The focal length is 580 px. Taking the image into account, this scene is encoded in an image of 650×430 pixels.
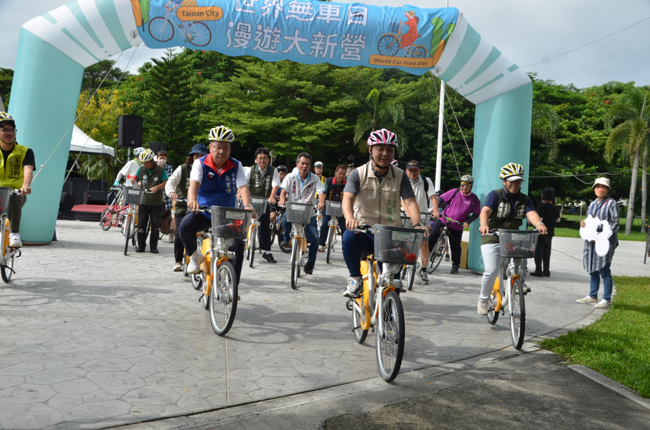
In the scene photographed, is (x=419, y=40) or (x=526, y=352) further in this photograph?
(x=419, y=40)

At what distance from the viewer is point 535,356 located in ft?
18.4

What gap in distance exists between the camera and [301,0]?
11.1 metres

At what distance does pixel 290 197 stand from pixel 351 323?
3805mm

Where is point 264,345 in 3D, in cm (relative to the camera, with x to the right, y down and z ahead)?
(-56, 120, 538)

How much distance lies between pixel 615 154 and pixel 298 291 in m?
42.2

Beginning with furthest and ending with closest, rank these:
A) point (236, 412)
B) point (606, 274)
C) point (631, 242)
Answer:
point (631, 242)
point (606, 274)
point (236, 412)

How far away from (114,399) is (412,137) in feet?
134

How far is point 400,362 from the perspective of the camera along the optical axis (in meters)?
4.34

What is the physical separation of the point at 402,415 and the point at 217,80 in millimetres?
42979

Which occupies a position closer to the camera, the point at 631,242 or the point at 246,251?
the point at 246,251

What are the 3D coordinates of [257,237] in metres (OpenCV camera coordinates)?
(-1.54, 0.51, 13.23)

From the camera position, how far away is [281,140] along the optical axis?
38.8 m

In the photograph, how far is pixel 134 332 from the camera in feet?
18.0

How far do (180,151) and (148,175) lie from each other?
3154 centimetres

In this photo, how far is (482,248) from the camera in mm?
6750

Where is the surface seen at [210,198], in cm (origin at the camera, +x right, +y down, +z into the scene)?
(-127, -18, 646)

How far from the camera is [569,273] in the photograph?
41.1ft

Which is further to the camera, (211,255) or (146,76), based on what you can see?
(146,76)

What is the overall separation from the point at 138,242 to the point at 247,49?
435cm

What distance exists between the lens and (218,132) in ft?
20.5

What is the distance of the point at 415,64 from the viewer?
1155 centimetres

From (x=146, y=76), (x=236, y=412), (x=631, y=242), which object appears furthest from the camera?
(x=146, y=76)
